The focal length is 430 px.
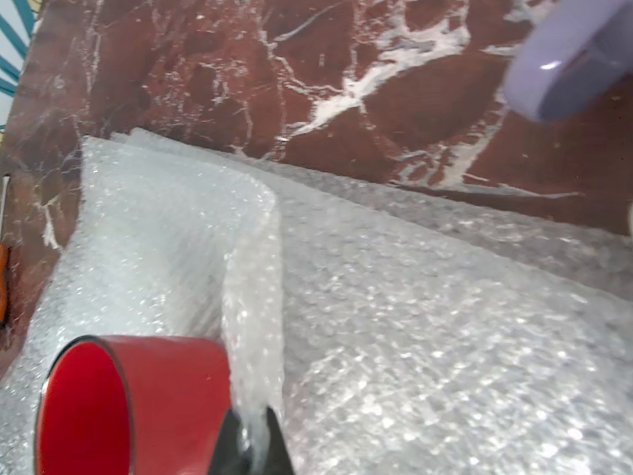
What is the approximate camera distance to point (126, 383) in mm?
192

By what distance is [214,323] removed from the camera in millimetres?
281

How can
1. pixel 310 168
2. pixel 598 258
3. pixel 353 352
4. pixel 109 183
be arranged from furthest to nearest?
pixel 109 183
pixel 310 168
pixel 353 352
pixel 598 258

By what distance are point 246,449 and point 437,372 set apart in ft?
0.489

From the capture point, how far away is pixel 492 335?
0.206 meters

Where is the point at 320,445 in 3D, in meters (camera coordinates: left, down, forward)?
(0.001, 0.098, 0.238)

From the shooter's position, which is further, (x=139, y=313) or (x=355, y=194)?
(x=139, y=313)

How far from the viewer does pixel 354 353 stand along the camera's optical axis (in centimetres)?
23.5

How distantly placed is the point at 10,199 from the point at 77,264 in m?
0.237

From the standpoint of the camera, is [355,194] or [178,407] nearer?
[178,407]

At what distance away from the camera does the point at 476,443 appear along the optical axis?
0.671 ft

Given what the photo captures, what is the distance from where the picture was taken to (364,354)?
0.763 ft

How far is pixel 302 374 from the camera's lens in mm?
249

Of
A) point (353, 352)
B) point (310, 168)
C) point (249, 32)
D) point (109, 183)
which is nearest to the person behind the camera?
point (353, 352)

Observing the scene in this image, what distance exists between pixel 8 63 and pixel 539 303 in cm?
75.0

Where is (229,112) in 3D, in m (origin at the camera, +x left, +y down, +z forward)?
(0.067, -0.088, 0.312)

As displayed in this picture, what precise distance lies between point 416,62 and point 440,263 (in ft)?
0.337

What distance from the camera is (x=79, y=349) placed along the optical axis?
0.723ft

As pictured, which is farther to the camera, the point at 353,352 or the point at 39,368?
the point at 39,368

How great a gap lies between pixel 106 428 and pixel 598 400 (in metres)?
0.244

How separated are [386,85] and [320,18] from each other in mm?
72

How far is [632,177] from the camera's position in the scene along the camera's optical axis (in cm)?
19.0

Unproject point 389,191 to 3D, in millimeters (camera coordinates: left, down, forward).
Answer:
(-37, -24, 238)
